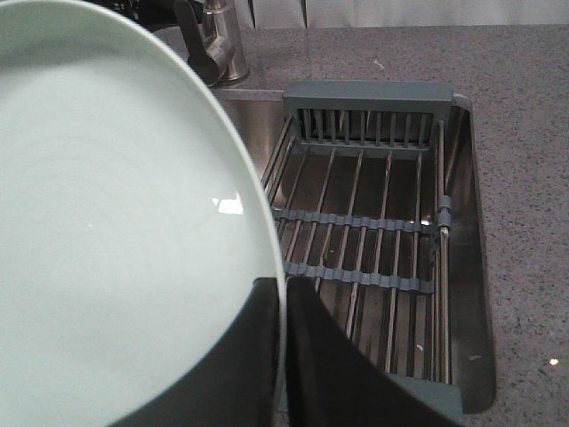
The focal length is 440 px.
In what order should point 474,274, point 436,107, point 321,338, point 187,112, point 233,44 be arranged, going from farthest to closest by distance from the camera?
point 233,44
point 436,107
point 474,274
point 187,112
point 321,338

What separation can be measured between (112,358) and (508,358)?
0.756 ft

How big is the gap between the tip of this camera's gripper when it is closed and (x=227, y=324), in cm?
2.3

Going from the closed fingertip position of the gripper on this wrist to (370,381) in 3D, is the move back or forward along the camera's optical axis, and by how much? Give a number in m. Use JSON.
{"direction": "back", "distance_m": 0.049}

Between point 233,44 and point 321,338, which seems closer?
point 321,338

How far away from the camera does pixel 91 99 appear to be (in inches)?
5.76

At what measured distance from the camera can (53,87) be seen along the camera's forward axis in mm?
148

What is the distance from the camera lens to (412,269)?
360 mm

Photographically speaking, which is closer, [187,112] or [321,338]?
[321,338]

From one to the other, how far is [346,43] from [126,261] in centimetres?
53.0

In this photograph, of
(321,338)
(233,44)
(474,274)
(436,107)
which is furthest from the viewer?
(233,44)

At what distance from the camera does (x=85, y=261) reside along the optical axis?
145 mm

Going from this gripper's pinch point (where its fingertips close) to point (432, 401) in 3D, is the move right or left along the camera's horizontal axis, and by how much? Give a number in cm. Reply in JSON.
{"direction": "right", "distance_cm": 8.0}

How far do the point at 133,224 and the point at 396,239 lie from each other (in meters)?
0.28

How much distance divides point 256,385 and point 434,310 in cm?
27.8

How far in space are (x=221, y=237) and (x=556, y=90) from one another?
45.5cm

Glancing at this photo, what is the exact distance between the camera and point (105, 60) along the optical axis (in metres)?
0.14

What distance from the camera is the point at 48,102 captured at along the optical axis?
0.489 feet

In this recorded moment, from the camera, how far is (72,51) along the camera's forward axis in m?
0.14

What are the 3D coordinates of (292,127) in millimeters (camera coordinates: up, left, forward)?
(87, -10, 538)

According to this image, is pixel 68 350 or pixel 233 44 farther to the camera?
pixel 233 44

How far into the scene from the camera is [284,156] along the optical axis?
1.640 feet

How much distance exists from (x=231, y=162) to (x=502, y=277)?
0.805 ft

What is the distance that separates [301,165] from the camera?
476 millimetres

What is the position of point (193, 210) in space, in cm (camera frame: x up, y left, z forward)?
(-0.3, 2.8, 14.0)

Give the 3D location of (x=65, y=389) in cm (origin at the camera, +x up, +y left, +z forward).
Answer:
(-6.1, 7.0, 14.3)

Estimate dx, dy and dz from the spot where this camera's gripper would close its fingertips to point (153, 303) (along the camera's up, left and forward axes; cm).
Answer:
(-0.3, 4.1, 2.0)
